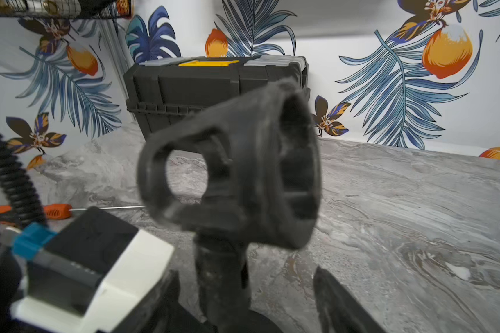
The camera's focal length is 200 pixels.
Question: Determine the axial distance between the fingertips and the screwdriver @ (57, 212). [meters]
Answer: Roughly 0.197 m.

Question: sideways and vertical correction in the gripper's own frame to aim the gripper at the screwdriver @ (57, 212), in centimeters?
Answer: 31.9 cm left, 11.6 cm down.

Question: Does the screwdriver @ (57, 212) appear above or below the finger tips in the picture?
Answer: Above.

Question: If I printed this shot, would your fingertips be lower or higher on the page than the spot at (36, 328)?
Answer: Higher.

